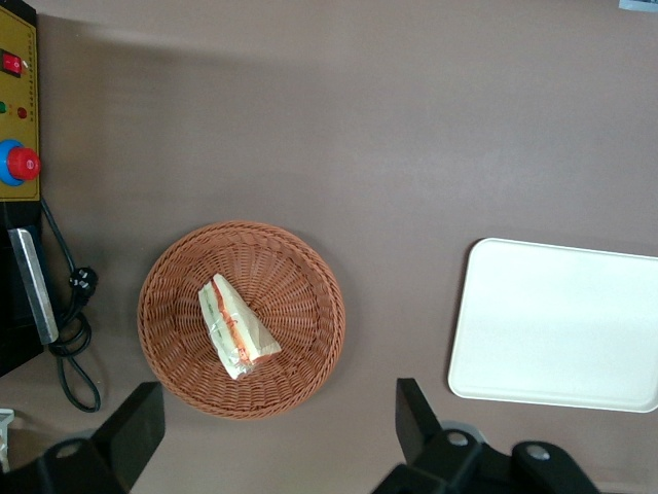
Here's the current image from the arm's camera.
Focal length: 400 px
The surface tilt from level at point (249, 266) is 1°.
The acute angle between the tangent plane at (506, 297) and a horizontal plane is 0°.
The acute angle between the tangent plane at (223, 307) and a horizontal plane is 44°.
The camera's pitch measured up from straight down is 8°.
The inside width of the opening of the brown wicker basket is 10.8 in.
